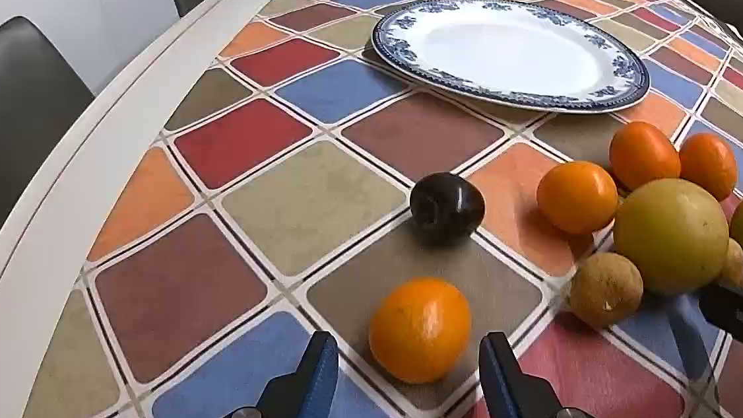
Question: To pick up the small orange fruit near (x=421, y=325), how wide is it across? A rough figure will do. Spell it out.
Answer: three centimetres

Question: What distance is the blue-rimmed white plate near (x=516, y=54) from the camera at? A rough figure will do. Spell it out.
Answer: twenty-eight centimetres

Question: dist the small orange fruit near (x=421, y=325) to the small brown round fruit near (x=608, y=284)? A rough figure will do. Spell it out.
Answer: seven centimetres

Question: In this picture, how far from the camera is the small orange fruit near (x=421, y=325)? A rough figure will do. Spell it out.
Answer: twelve centimetres

